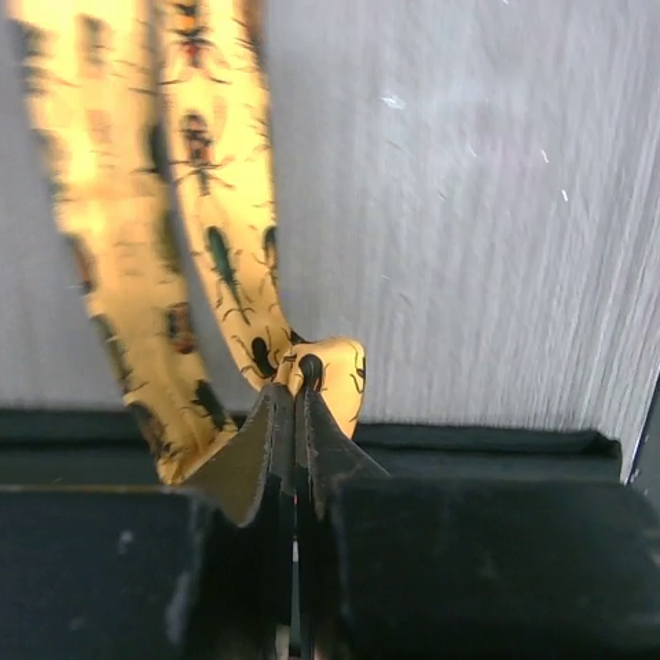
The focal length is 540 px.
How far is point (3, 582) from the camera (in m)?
0.031
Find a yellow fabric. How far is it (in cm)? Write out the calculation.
Location: (98, 85)
Endpoints: (72, 251), (273, 189)
Size in the image = sqrt((273 - 72)^2 + (251 - 189)^2) = 210 px
True size ≈ 7.6 cm
Depth = focal length * true size / size in the image = 540 * 7.6 / 210 = 19.5 cm
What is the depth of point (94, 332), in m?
0.225
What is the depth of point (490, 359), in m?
0.231
